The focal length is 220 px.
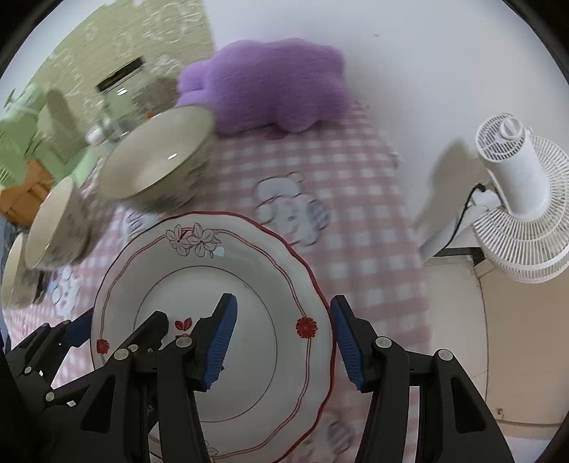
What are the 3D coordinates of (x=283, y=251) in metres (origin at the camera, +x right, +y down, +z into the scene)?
(0.000, 0.004, 0.123)

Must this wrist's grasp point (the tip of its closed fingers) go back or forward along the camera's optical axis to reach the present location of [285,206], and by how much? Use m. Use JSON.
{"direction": "forward", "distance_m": 0.060}

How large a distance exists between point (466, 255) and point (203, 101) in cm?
124.9

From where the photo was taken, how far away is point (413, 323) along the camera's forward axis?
13.4cm

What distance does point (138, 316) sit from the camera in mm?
130

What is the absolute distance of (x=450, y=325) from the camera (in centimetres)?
72.2

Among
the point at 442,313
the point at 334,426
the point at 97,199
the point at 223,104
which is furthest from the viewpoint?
the point at 442,313

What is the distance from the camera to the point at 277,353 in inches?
4.48

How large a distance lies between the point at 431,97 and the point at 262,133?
30.1 cm

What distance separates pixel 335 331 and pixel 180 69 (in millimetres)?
381

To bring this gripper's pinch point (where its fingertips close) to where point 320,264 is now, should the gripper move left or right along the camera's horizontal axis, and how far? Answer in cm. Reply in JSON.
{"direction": "right", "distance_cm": 2.8}

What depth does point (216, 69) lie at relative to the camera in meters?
0.190

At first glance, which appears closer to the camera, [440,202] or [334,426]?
[334,426]

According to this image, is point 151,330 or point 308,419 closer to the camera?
point 308,419

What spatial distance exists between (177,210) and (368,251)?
7.09 inches

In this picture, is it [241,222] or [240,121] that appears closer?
[241,222]

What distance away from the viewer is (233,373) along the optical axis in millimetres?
114

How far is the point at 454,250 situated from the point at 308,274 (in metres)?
1.057

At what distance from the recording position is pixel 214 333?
0.253 feet

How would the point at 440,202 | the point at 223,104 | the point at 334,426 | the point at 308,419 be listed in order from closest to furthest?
the point at 308,419
the point at 334,426
the point at 223,104
the point at 440,202

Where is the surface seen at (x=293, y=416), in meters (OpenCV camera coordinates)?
(0.006, 0.085, 0.083)

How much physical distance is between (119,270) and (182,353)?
104 mm

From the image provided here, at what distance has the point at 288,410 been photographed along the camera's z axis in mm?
87

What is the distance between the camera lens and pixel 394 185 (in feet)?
0.619

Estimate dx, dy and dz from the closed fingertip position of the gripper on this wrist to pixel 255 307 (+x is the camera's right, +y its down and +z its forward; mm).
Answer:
(-18, 2, 1)

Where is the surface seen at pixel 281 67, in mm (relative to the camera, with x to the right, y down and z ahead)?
(-2, -187, 177)

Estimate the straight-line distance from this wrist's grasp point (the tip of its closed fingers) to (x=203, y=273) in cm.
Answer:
5.8
